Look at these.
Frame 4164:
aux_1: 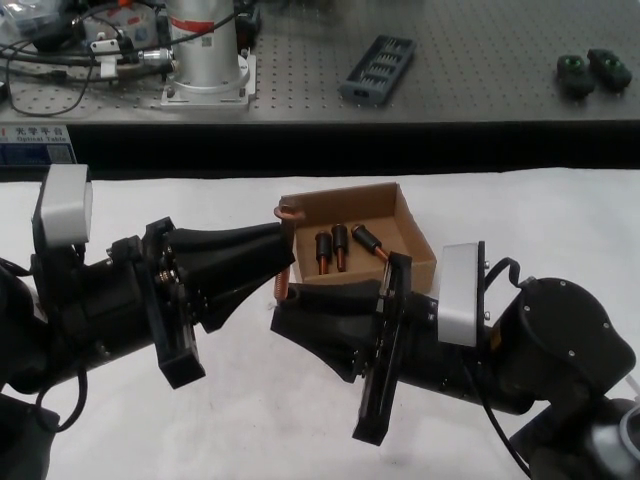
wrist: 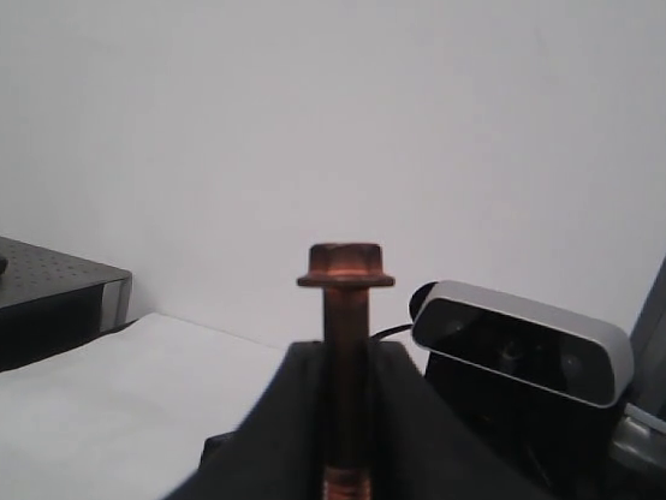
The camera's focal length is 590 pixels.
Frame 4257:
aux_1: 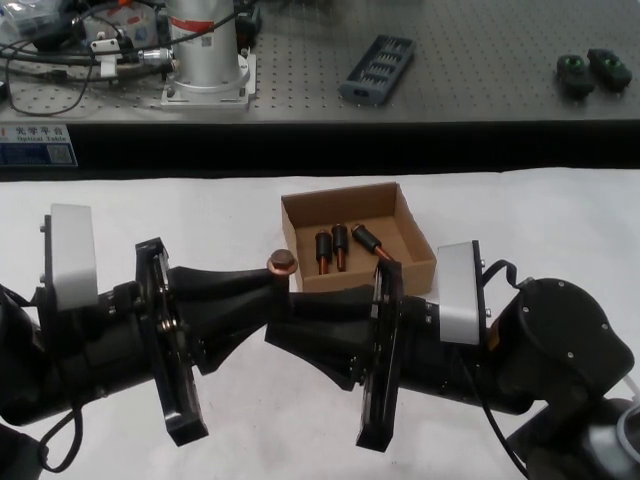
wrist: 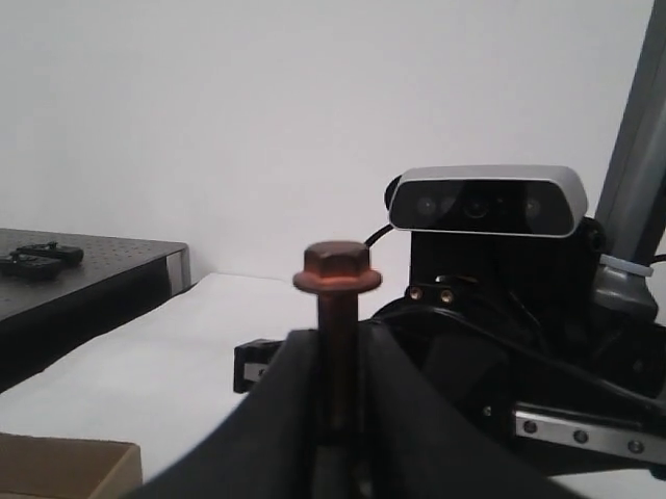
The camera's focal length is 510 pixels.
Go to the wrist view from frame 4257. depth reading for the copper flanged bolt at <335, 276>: 0.119 m
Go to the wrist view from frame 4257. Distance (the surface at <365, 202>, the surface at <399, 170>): 0.073 m
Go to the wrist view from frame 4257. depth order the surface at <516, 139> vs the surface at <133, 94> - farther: the surface at <133, 94>
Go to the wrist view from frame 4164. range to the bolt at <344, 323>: 0.120 m
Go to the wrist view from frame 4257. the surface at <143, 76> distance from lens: 0.888 m
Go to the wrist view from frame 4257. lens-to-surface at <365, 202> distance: 0.819 m
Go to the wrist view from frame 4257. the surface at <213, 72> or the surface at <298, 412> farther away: the surface at <213, 72>
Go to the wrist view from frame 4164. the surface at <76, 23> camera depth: 0.892 m
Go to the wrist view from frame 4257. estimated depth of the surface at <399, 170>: 0.792 m
